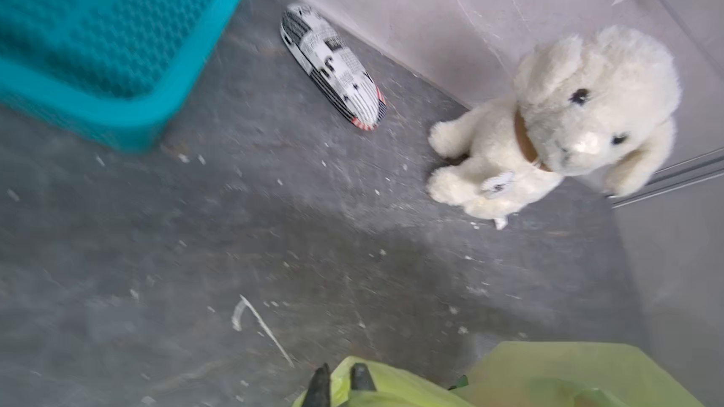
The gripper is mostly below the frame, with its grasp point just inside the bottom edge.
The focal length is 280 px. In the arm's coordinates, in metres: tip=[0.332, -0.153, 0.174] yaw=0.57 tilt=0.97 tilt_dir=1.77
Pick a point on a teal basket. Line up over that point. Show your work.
Teal basket: at (91, 55)
Spot straight below the gripper: (245, 367)
Offset right in the picture: about -0.157 m
Offset up in the picture: about 0.225 m
Picture right, in the arm's axes = (cos(yaw), sin(yaw)) = (cos(0.57), sin(0.57)) = (0.842, 0.540)
Picture up, in the arm's axes = (-sin(yaw), cos(yaw)) = (-0.540, 0.842)
Move = offset right * picture right + offset up * picture up = -0.157 * (0.842, 0.540) + 0.225 * (-0.540, 0.842) = (-0.254, 0.105) m
Target = tip + move = (0.332, -0.153) + (-0.254, 0.105) = (0.078, -0.048) m
Distance to move = sqrt((-0.254)^2 + 0.105^2) = 0.275 m
Lined up before moving (within 0.02 m)? 0.275 >= 0.02, so no
